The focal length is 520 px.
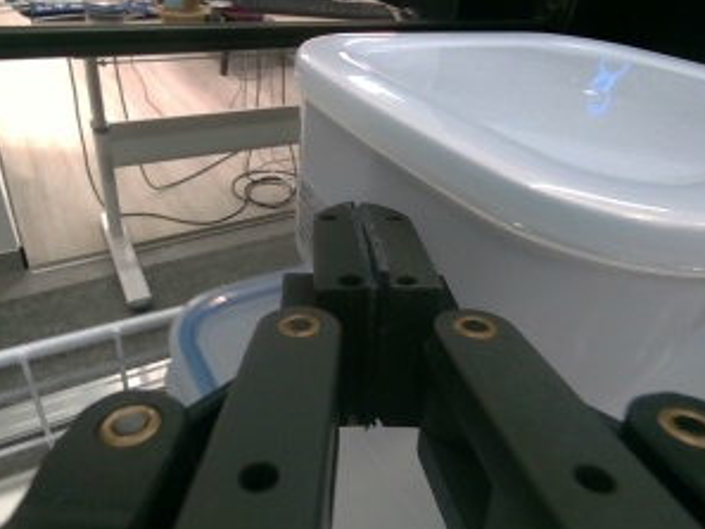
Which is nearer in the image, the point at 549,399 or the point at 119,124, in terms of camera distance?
the point at 549,399

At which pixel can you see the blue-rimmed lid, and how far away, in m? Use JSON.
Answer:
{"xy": [207, 326], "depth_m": 0.135}

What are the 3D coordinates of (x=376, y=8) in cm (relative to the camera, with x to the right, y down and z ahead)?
(6.6, -72.3, 144.4)

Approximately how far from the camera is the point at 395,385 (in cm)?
9.0

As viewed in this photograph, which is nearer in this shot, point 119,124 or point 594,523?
point 594,523

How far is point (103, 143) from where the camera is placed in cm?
141.9

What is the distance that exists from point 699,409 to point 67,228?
186.0cm

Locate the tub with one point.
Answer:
(580, 155)

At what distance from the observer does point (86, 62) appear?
126.9 centimetres

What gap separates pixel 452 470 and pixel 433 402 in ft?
0.038

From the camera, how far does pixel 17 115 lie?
88.92 inches

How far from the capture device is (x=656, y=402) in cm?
6.5

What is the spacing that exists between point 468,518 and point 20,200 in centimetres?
203.8

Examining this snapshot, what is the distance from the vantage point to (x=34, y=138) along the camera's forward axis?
211.0 cm

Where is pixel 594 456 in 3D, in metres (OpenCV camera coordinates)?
(0.025, 0.020, 0.055)

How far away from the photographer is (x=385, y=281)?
0.090 meters

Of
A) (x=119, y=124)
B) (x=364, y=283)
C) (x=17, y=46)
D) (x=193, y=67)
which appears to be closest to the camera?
(x=364, y=283)

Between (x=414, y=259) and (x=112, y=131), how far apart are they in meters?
1.548

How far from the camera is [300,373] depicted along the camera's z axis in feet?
0.219
